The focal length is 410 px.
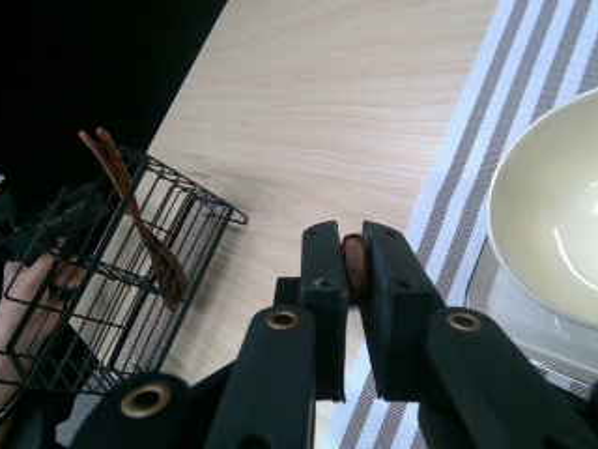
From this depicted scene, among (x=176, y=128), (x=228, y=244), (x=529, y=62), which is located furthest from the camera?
(x=176, y=128)

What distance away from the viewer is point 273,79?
51.3 centimetres

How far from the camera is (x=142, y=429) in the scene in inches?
1.98

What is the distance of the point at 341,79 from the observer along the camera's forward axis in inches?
16.96

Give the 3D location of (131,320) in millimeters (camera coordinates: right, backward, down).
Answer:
(-178, -435, 102)

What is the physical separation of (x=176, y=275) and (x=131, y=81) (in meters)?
0.64

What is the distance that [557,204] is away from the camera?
0.739ft

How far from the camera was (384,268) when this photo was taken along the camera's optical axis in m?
0.08

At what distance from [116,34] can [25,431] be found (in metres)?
0.72

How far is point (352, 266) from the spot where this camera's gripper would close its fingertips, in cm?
1.4

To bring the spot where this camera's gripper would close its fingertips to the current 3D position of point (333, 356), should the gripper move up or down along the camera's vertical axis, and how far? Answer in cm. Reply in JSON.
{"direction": "down", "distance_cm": 1.9}

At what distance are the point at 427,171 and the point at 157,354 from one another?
1.090 feet

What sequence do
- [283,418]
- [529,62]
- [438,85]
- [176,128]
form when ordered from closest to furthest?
[283,418], [529,62], [438,85], [176,128]

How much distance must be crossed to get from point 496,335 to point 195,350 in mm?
383

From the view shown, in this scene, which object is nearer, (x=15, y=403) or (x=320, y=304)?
(x=320, y=304)

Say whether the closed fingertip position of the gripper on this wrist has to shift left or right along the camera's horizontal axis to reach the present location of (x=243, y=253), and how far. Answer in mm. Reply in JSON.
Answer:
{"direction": "left", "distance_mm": 67}

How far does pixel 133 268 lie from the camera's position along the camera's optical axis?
0.54m

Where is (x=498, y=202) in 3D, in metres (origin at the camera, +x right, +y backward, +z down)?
(0.103, -0.208, -0.011)

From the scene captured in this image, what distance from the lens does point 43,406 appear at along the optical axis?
0.48 metres

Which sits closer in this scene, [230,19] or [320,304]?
[320,304]

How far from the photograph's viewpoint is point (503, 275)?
25.0 cm

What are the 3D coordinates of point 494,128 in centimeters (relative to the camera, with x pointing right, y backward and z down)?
(14.6, -29.8, -7.2)

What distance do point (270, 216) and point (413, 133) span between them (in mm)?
161

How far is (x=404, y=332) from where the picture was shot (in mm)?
75

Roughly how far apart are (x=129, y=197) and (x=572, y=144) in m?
0.31

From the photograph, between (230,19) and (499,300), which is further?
(230,19)

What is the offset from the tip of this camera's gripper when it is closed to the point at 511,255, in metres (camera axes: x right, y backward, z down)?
(0.094, -0.086, 0.009)
